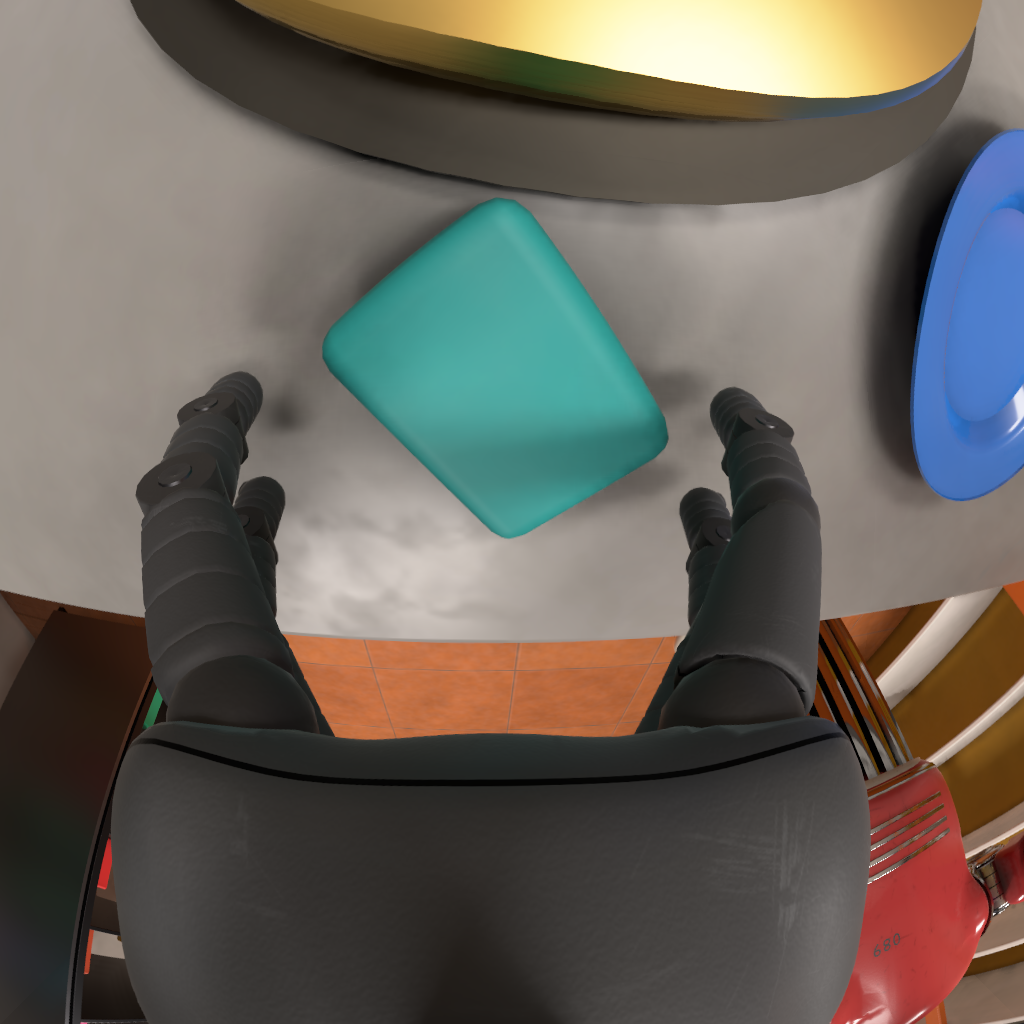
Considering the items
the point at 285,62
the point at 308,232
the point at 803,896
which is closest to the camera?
the point at 803,896

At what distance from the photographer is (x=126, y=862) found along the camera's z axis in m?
0.021

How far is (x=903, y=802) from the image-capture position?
323 millimetres

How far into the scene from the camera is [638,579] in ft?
0.674

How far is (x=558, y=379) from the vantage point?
10.2 centimetres

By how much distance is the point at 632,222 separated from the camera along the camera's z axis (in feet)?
0.370

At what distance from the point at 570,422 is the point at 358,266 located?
78 mm

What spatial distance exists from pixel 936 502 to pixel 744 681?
10.52 inches

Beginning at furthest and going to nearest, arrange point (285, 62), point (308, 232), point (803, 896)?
point (308, 232), point (285, 62), point (803, 896)

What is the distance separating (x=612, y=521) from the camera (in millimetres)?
183

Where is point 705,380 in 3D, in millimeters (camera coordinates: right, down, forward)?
(67, -45, 146)

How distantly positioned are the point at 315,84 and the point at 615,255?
99 millimetres

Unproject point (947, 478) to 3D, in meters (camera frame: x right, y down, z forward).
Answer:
(0.211, -0.016, 0.153)

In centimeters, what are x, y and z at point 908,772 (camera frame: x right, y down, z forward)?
(49.5, 32.5, 35.8)

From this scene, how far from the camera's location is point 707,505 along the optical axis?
0.453 ft

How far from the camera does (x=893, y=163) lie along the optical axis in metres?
0.084

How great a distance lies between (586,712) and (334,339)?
7.685ft

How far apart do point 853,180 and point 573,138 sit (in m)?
0.093

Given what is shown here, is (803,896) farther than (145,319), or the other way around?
(145,319)

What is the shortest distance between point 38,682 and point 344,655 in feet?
5.109

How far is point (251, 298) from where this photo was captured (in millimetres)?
118

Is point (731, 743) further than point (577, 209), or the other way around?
point (577, 209)
